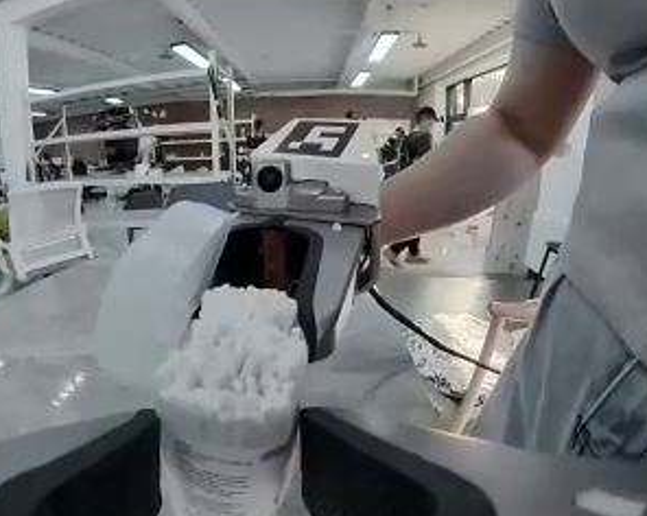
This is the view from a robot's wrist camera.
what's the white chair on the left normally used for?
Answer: sitting on
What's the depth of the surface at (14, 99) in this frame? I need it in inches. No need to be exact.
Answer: about 80 inches
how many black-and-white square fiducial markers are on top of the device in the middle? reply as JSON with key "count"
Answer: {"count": 1}
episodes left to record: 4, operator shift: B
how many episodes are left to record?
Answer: 4 episodes
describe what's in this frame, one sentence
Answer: A tub packed with white cotton swabs sits between dark gripper jaws, with a second gripper device behind it, a person in grey standing at the right, and a workshop-like room in the background.
